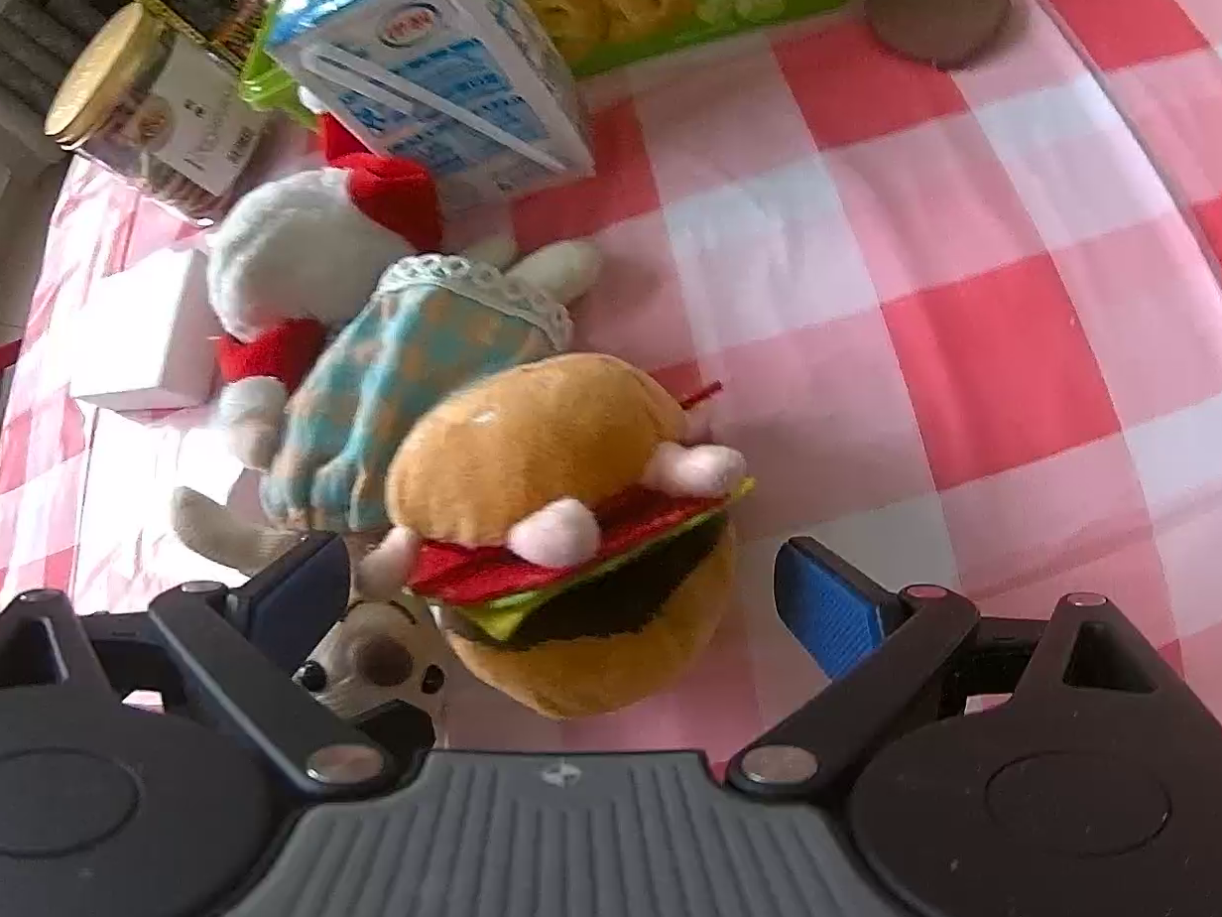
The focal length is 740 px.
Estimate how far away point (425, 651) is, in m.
0.184
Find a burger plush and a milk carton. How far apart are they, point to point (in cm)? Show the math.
Burger plush: at (562, 533), depth ≈ 12.9 cm
Milk carton: at (408, 31), depth ≈ 19.3 cm
Offset across the image ≈ 13.4 cm
Depth offset = 19.3 - 12.9 = 6.4 cm
Distance = √(offset across the image² + depth offset²) = √(13.4² + 6.4²) = 14.8 cm
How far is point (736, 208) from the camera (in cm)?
22.5
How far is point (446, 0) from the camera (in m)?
0.184
